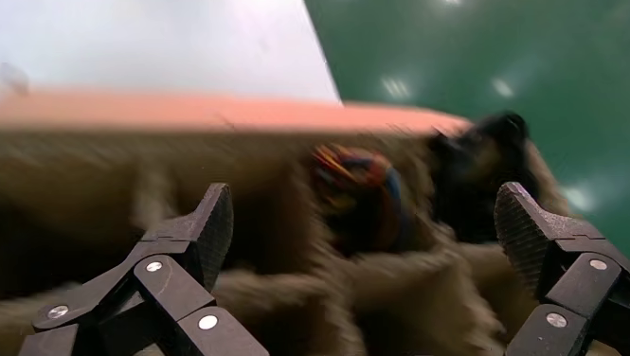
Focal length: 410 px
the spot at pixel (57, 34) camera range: 532 mm
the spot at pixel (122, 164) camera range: 242 mm
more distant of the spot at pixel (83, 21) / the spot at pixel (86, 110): the spot at pixel (83, 21)
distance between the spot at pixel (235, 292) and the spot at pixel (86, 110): 134 mm
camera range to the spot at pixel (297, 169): 274 mm
